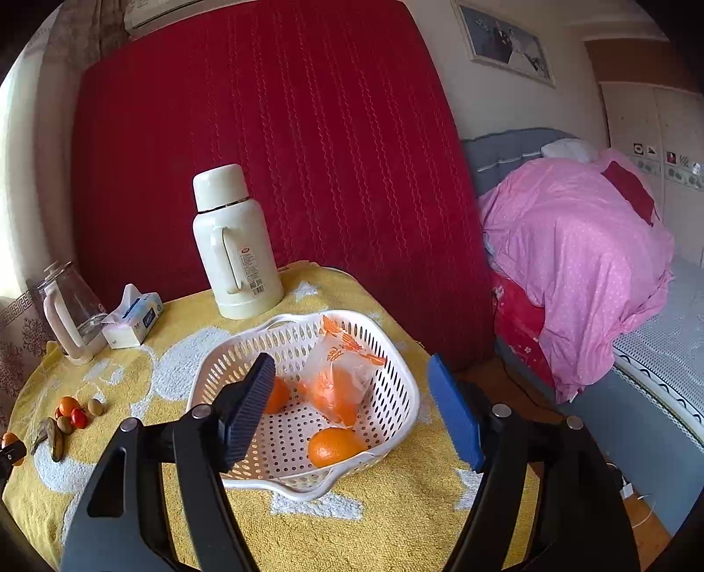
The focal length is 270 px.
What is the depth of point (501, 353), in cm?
107.8
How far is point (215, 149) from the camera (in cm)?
80.2
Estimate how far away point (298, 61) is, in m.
0.789
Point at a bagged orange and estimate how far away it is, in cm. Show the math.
Position in the image: (338, 372)
Opposite edges: (307, 359), (368, 389)
Span in the image = sqrt((368 - 307)**2 + (389 - 359)**2) = 68 px
Real span ~ 5.8 cm
Depth = focal length * real span / span in the image = 270 * 5.8 / 68 = 23.0 cm
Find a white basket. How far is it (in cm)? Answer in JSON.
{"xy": [277, 463], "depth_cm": 18.9}
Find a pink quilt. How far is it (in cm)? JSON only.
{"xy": [561, 231], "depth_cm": 70.5}
